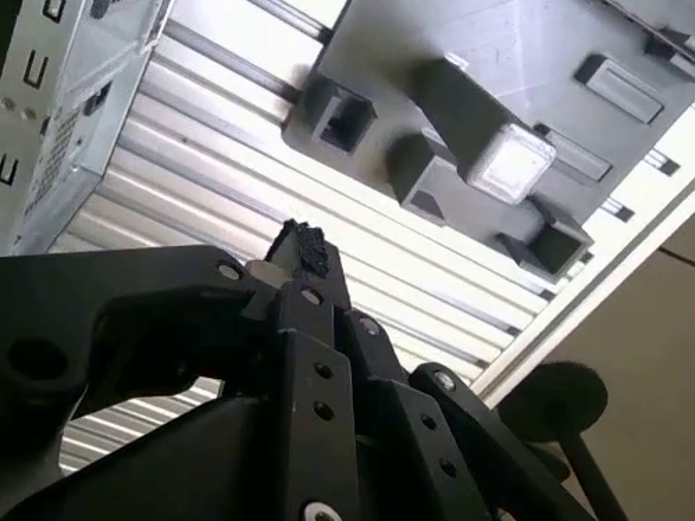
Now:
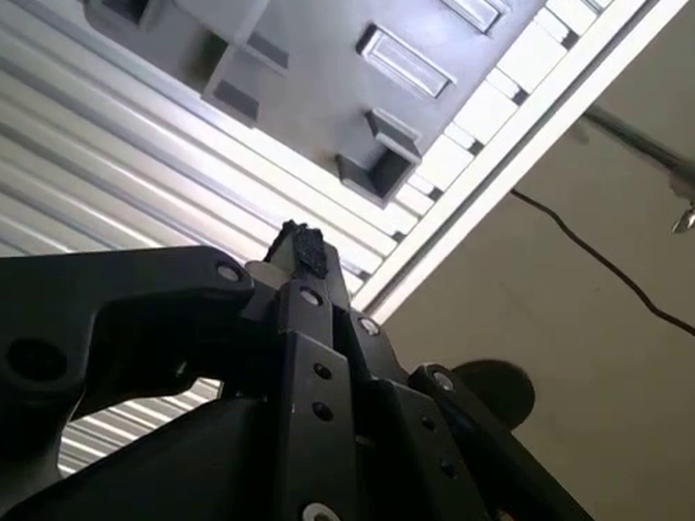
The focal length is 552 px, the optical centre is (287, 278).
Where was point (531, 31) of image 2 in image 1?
[688, 115]
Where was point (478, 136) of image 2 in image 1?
[628, 205]
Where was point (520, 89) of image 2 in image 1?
[669, 161]
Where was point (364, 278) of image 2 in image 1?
[514, 334]
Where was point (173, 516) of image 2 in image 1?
on the gripper
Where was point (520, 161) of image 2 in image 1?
[668, 224]
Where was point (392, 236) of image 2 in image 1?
[541, 295]
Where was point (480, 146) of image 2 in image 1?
[630, 213]
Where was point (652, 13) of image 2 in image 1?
out of view
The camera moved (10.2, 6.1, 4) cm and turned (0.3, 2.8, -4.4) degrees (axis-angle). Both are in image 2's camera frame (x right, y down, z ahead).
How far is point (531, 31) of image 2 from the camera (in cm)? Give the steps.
Match in image 1: (688, 115)
Lens distortion: small
Corrected for the turn = (688, 115) rotated by (-0.3, -2.8, 4.4) degrees = (658, 153)
Disparity in x = 658 - 531 = 127 px
Pixels from centre = 658 - 287 = 371 px
Depth = (focal length * move right - pixels from centre * move ahead) / disparity = (552 * 10.2 - 371 * 4) / 127 = (5630.4 - 1484) / 127 = 4146.4 / 127 = 32.6 cm
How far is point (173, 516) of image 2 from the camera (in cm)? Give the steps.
Match in image 1: it moves with the camera, so can't triangulate
Estimated depth ≈ 6.3 cm
